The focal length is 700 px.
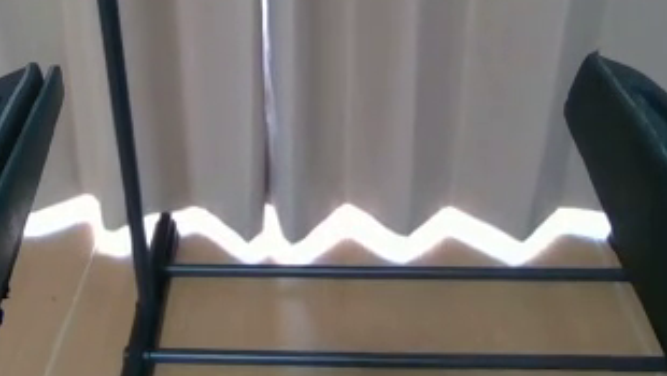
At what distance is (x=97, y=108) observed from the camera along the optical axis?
1.027 meters

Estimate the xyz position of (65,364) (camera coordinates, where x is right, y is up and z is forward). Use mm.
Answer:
(-375, -246, 981)

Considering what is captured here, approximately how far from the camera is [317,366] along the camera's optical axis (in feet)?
3.275

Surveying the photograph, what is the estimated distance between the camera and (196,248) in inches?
45.98

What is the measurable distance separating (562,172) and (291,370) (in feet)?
1.705

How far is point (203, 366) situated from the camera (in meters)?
0.988

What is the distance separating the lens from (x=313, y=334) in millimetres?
1043

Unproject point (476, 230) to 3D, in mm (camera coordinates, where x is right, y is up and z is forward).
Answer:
(228, -66, 1191)

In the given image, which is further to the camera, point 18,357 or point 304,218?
point 304,218

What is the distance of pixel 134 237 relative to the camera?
0.940 meters

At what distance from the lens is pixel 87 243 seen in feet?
3.808

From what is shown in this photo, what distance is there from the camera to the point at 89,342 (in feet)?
3.316

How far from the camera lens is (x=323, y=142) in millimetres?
1087

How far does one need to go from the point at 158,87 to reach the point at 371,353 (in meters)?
0.494

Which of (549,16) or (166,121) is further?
(166,121)

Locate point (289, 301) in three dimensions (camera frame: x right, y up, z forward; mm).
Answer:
(-69, -169, 1084)

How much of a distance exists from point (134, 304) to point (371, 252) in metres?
0.382

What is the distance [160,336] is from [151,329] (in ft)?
0.100

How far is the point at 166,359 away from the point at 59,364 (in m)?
0.154

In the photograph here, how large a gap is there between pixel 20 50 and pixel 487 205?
0.762 meters
